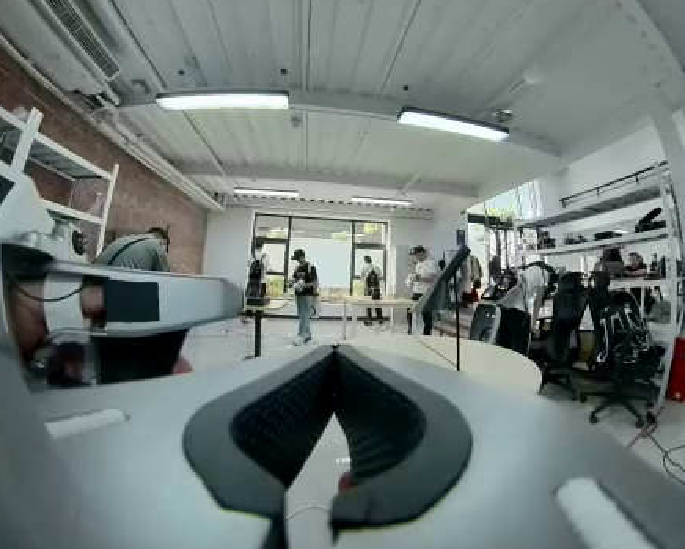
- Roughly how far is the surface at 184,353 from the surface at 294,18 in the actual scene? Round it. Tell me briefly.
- Around 317 cm, point to point.
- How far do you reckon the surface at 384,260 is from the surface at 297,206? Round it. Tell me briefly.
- Straight line: 192 cm.
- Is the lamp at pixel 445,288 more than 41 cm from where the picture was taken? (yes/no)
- Yes
